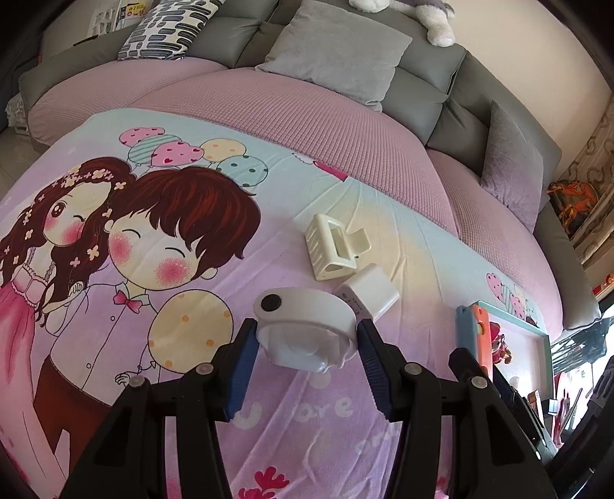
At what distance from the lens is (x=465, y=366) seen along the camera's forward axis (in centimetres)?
12.1

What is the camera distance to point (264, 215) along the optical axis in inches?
8.66

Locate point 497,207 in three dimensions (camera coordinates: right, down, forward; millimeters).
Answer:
(623, -185, 561)

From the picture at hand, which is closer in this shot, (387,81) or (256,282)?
(256,282)

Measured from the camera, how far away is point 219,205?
0.207 metres

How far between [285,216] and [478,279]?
305 mm

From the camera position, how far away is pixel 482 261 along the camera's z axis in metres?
0.338

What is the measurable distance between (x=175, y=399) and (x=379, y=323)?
0.590ft

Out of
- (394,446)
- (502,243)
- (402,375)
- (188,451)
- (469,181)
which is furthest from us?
(469,181)

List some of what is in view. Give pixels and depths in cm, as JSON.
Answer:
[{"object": "cartoon-print blanket", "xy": [153, 238], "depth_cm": 16.8}]

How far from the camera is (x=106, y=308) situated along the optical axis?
13.0cm

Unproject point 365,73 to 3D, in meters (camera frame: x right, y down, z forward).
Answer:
(0.177, -0.572, 0.518)

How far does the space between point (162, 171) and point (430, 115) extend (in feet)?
2.949

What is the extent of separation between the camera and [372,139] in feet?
1.401

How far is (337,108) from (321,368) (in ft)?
1.816

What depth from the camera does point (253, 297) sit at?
177 mm

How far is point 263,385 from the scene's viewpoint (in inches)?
5.80

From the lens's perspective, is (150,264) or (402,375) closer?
(402,375)
